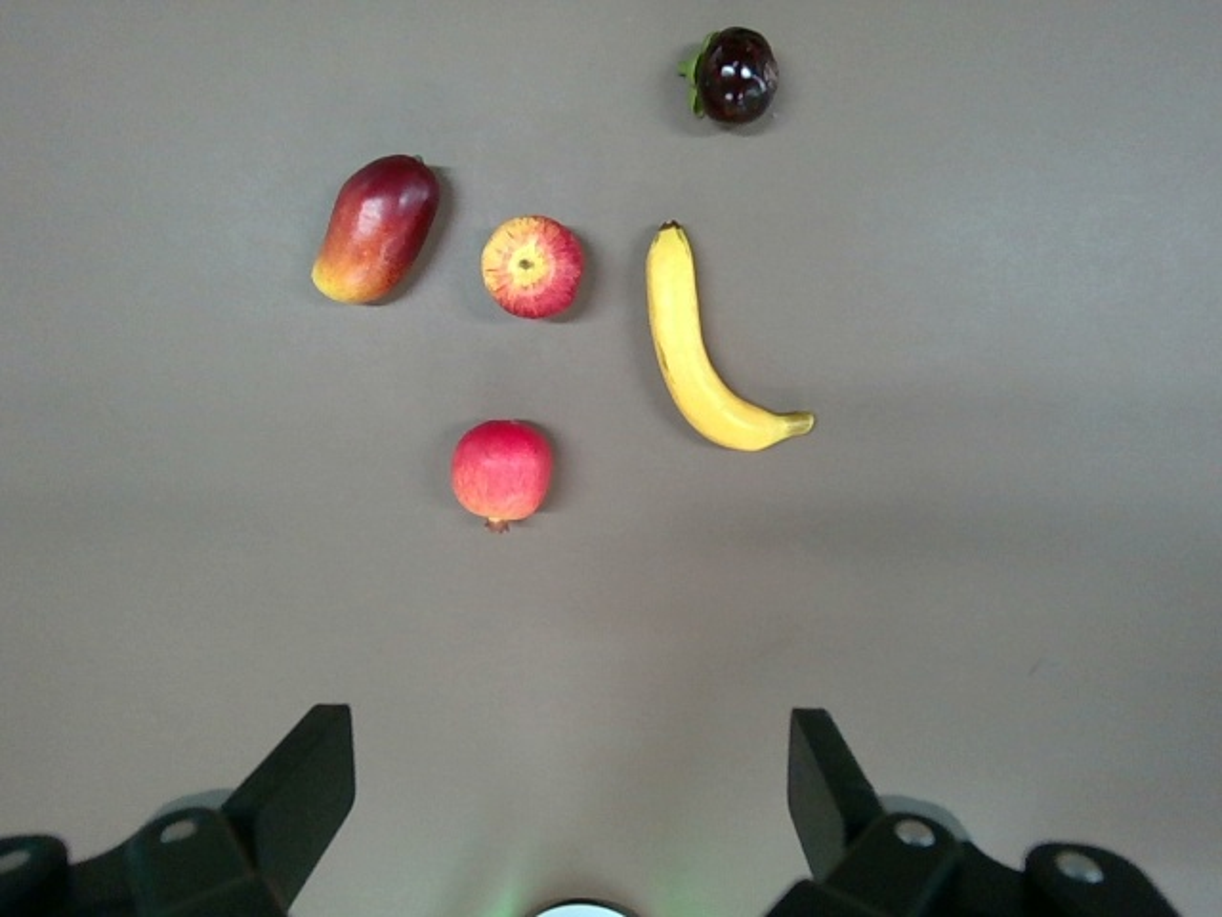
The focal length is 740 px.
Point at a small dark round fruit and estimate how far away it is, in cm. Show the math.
Location: (736, 71)
Edges: (690, 75), (778, 75)
Apparent size = 778 - 690 = 88 px
Actual size ~ 6.0 cm
Depth = focal length * actual size / apparent size = 740 * 6.0 / 88 = 50.5 cm
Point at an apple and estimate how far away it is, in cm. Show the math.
Location: (531, 262)
Edges: (532, 216), (532, 318)
Apparent size = 318 - 216 = 102 px
Actual size ~ 7.0 cm
Depth = focal length * actual size / apparent size = 740 * 7.0 / 102 = 50.8 cm
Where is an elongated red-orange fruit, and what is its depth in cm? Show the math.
Location: (384, 211)
Edges: (348, 301), (406, 155)
Apparent size = sqrt((406 - 348)**2 + (301 - 155)**2) = 157 px
Actual size ~ 11.3 cm
Depth = focal length * actual size / apparent size = 740 * 11.3 / 157 = 53.3 cm
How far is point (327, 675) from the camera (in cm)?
66.5
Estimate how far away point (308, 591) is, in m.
0.648
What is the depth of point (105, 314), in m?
0.603
